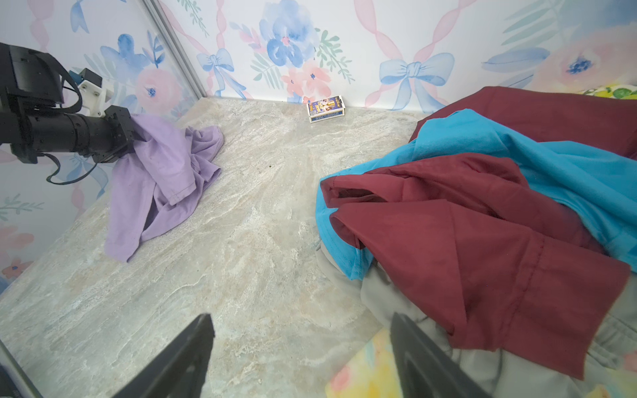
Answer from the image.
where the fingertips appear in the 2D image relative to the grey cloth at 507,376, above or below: Above
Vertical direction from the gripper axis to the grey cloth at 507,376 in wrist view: Down
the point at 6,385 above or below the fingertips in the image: Below
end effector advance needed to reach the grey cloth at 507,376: 4.0 cm
